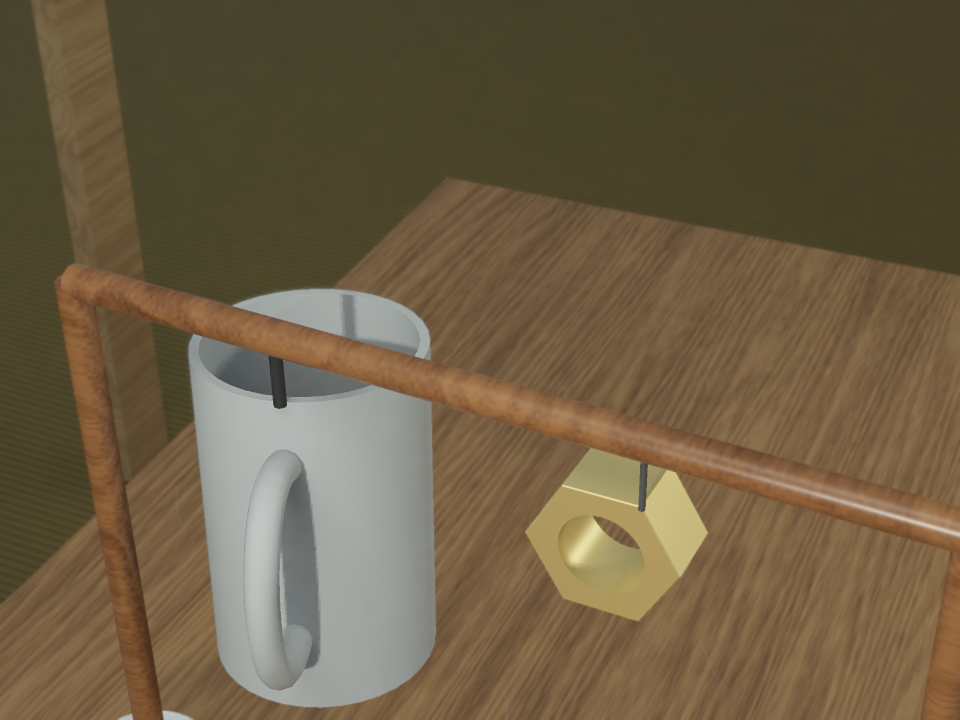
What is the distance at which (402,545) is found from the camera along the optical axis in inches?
19.60

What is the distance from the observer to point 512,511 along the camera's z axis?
108.0 cm

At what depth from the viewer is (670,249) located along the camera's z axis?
1.377 meters

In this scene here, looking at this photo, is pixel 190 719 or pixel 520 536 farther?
pixel 520 536

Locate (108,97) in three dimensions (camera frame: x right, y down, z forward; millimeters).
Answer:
(-433, -306, 1905)

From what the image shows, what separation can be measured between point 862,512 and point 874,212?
2.451 m

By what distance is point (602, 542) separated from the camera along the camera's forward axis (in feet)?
1.477

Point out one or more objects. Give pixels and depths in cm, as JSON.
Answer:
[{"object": "nut", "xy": [604, 560], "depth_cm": 44.6}]

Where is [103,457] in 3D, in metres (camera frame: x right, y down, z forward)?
(-0.116, 0.030, 0.504)

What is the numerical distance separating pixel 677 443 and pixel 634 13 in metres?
3.241

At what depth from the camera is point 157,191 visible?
2.847 metres

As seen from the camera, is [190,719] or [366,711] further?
[366,711]

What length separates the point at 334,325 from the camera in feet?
1.722

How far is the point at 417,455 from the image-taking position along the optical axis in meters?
0.491

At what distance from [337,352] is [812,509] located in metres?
0.132

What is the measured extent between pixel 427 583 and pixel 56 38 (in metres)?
1.427

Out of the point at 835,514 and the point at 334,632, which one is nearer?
the point at 835,514

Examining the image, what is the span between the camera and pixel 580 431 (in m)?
0.406
